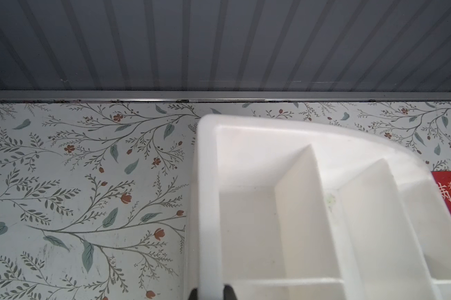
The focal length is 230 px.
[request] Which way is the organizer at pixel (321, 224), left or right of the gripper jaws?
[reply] Right.
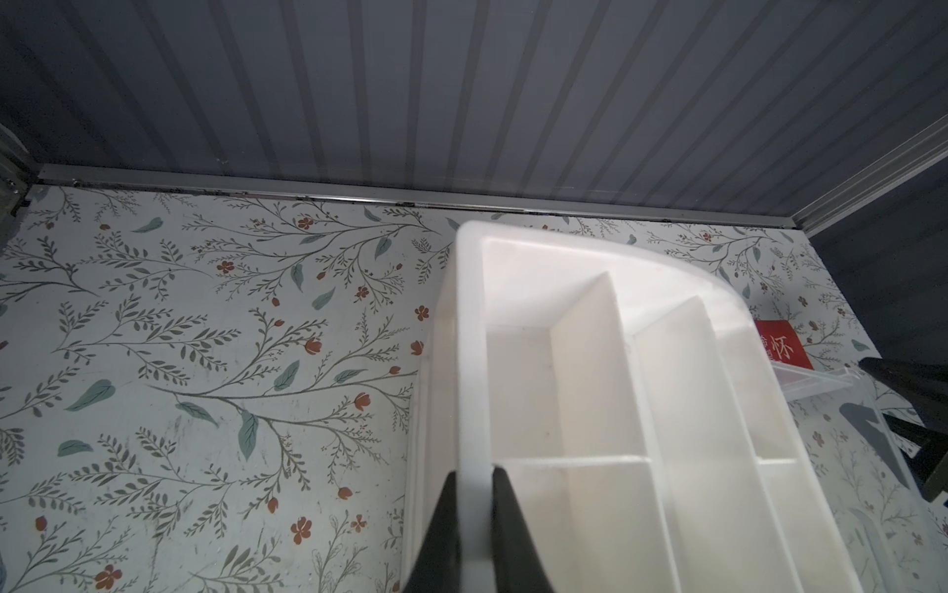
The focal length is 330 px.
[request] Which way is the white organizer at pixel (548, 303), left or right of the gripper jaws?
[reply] Right.
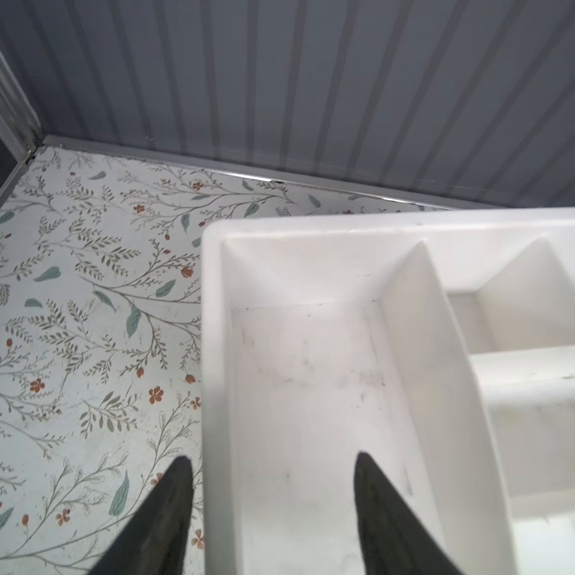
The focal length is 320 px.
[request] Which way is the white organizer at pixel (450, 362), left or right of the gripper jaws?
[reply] Right.
